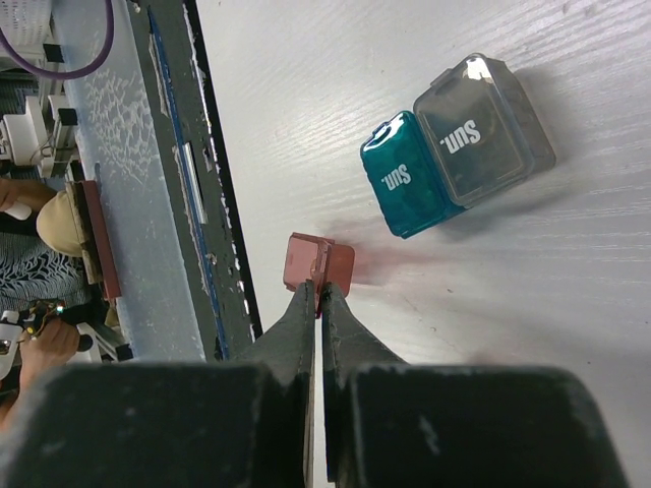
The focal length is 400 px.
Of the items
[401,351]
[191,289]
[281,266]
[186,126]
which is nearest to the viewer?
[401,351]

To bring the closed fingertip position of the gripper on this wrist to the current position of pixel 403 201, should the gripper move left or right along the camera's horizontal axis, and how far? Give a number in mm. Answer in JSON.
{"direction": "right", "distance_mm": 29}

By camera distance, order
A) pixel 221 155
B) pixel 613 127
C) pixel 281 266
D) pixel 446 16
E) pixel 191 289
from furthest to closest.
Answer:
pixel 191 289, pixel 221 155, pixel 281 266, pixel 446 16, pixel 613 127

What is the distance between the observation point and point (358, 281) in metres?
0.202

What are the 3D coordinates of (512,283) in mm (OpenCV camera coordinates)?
(66, 13, 139)

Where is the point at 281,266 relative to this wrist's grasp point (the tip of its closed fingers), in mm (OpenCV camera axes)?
(-27, -3, 109)

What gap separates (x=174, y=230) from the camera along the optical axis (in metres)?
0.394

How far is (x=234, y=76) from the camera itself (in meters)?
0.257

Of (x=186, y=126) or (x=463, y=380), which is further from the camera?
(x=186, y=126)

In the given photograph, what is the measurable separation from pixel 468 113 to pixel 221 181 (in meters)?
0.221

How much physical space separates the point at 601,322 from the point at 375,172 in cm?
8.7

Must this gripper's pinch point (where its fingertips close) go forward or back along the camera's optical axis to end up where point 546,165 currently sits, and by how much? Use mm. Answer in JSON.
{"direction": "back", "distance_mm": 35}

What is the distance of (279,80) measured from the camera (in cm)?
22.1

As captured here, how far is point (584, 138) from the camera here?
0.113 m

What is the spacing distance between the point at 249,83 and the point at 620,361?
0.752 feet

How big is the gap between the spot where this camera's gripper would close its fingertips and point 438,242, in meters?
0.052

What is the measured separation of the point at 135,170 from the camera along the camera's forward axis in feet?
1.509

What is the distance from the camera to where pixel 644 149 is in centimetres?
10.3

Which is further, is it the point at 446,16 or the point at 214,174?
the point at 214,174

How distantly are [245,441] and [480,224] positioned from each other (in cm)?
13.1

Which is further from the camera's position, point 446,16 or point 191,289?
point 191,289

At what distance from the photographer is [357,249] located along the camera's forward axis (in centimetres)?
19.8

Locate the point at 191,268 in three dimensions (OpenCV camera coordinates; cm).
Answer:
(-12.8, 2.3, 37.9)

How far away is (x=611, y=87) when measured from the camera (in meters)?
0.106

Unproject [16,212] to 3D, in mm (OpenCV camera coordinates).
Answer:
(-740, -78, 942)

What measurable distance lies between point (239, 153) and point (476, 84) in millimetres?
191
